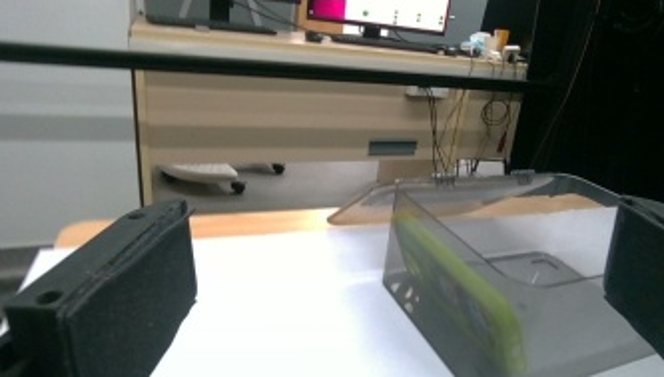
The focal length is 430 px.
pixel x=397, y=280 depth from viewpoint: 1.2 feet.
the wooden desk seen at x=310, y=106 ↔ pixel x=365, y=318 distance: 4.1 feet.
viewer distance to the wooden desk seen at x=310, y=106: 5.1 feet.
